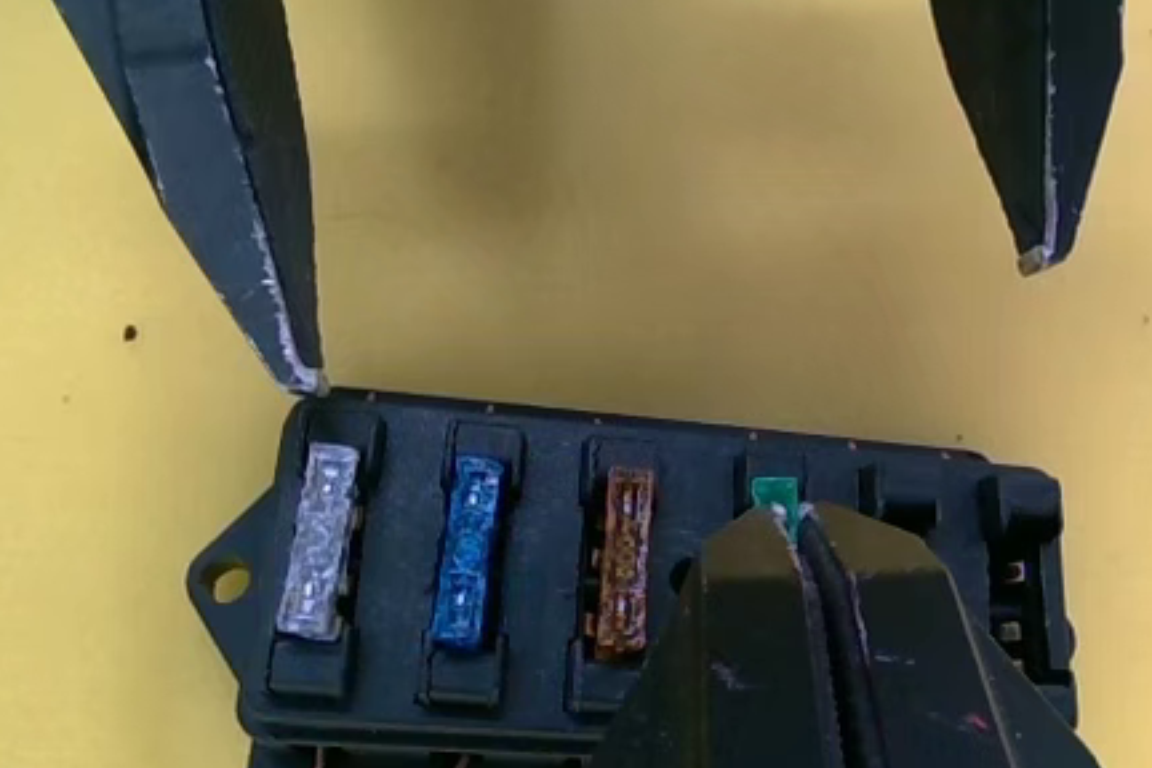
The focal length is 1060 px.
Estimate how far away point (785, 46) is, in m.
0.157
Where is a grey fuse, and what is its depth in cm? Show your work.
Position in the image: (313, 588)
Endpoints: (305, 638), (342, 447)
Apparent size = √((342 - 305)² + (638 - 447)²) = 195 px
Actual size ≈ 2.0 cm
Distance = focal length · actual size / apparent size = 1060 · 2.0 / 195 = 10.9 cm
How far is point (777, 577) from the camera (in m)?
0.079
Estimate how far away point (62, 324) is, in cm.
13.2
